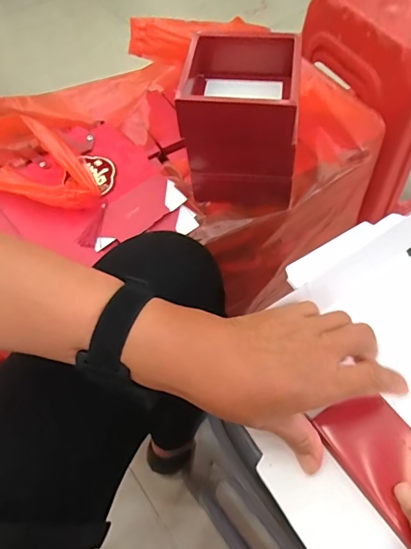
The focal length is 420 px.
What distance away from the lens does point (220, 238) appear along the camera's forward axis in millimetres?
547

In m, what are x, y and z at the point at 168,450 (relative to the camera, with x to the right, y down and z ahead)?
(-0.060, 0.287, 0.691)

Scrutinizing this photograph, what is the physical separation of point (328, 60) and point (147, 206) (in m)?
0.466

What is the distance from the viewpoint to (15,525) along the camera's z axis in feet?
1.132

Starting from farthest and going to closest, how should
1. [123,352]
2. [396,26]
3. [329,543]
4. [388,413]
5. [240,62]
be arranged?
[396,26]
[240,62]
[388,413]
[329,543]
[123,352]

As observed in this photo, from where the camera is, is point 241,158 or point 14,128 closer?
point 241,158

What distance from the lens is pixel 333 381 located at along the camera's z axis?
286 mm

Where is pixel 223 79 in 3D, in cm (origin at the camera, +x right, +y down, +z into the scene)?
(2.4, -24.8, 53.8)

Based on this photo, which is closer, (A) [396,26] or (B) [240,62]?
(B) [240,62]

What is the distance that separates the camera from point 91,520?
15.46 inches

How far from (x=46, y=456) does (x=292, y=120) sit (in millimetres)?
404

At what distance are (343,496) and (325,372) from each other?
4.08 inches

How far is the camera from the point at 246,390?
269mm

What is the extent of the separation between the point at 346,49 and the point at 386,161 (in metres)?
0.199

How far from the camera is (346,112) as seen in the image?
596 millimetres

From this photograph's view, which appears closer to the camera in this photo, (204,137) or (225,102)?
(225,102)

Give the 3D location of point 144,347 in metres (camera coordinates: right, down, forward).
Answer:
(-0.038, 0.045, 0.263)

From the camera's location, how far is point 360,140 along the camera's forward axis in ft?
2.013

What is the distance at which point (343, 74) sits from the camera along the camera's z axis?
0.732 meters

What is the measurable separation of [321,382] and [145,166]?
41.0cm

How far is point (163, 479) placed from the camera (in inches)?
29.32

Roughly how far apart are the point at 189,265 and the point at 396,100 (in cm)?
43.5

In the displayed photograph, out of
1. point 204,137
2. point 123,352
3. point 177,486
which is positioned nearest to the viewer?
point 123,352
